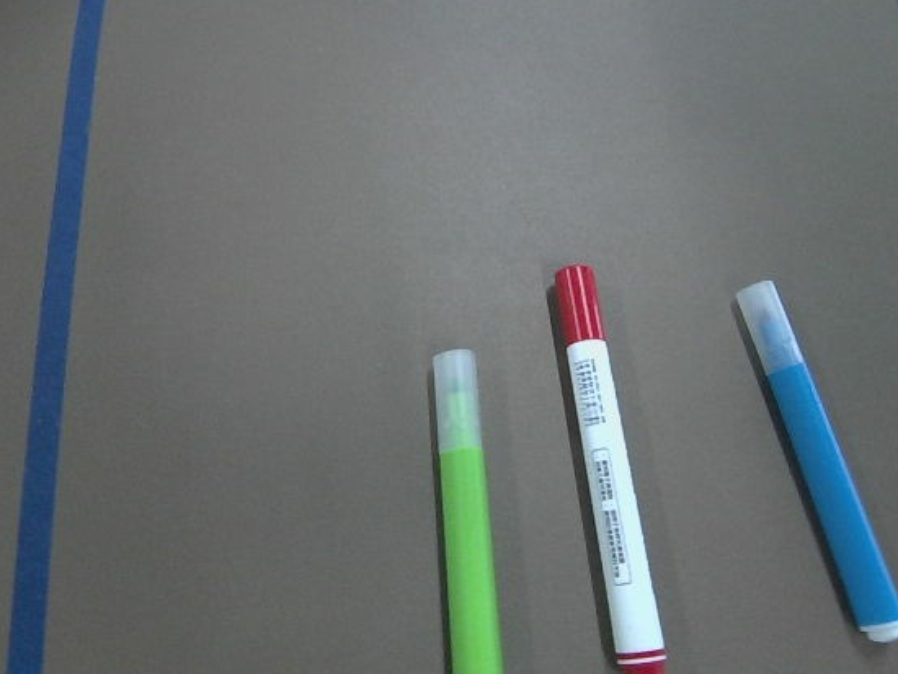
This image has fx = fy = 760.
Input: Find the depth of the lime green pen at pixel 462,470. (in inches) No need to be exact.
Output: 10 inches.
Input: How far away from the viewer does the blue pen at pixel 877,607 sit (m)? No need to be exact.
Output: 0.26 metres.
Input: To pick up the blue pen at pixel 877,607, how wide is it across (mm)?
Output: 15 millimetres.
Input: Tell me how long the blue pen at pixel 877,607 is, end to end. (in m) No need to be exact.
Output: 0.13 metres.
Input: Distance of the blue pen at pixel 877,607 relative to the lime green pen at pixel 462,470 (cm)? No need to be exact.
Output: 15 centimetres.
